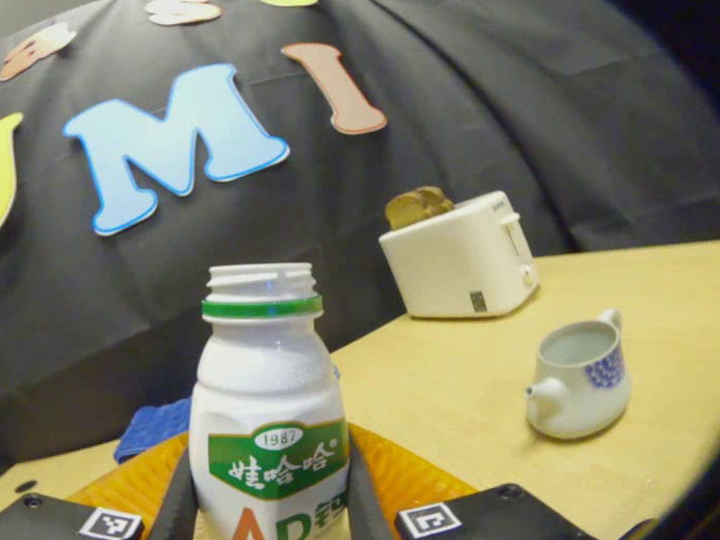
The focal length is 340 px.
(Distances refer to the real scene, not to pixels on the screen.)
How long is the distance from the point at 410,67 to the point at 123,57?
0.678 meters

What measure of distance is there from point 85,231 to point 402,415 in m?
0.566

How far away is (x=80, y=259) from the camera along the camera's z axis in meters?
0.406

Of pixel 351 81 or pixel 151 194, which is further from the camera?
pixel 351 81

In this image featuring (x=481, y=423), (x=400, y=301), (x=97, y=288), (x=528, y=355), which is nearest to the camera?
(x=481, y=423)

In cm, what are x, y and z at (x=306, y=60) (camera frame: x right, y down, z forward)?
(-8.1, -55.6, 63.2)

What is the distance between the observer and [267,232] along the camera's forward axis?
0.555m

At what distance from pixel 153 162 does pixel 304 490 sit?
599 mm

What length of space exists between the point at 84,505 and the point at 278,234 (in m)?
0.545

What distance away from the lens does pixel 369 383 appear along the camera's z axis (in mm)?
393

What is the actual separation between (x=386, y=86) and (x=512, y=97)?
0.311 metres

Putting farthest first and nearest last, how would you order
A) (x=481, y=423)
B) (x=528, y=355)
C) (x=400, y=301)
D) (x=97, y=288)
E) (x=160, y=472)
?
(x=400, y=301) → (x=97, y=288) → (x=528, y=355) → (x=481, y=423) → (x=160, y=472)

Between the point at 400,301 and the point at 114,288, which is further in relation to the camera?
the point at 400,301

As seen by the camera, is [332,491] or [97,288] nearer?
[332,491]

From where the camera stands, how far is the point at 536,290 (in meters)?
0.463

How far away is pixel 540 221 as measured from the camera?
61.5 centimetres

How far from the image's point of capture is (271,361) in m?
0.091

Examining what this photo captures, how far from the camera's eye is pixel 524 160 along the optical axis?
59.0 centimetres

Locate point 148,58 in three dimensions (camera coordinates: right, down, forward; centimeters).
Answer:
(-41.5, -55.8, 48.7)

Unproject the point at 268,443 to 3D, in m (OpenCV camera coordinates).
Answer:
(-0.023, 0.056, 0.080)

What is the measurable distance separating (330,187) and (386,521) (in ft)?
1.979

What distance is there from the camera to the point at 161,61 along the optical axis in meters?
0.500

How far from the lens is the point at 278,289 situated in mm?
95
